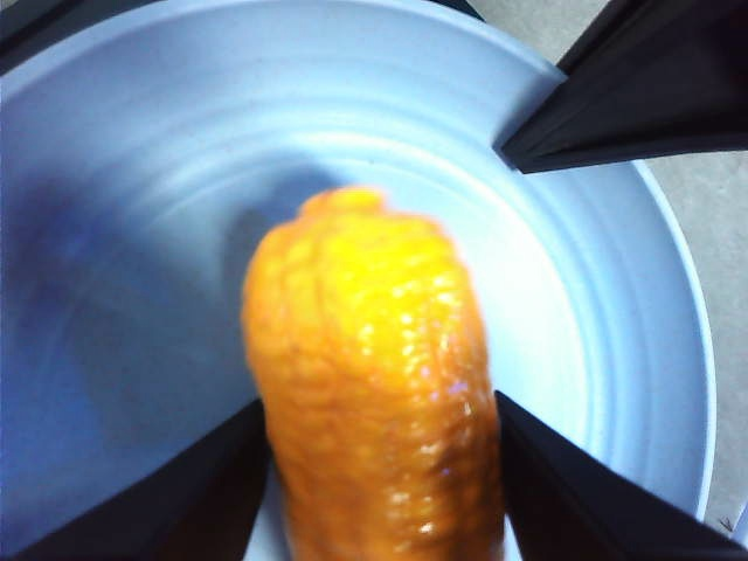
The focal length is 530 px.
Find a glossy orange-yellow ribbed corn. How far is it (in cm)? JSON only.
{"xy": [362, 321], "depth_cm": 10.1}
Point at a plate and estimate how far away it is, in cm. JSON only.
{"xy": [172, 131], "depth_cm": 13.1}
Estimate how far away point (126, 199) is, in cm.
13.4
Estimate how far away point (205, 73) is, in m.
0.122
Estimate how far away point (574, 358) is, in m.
0.174
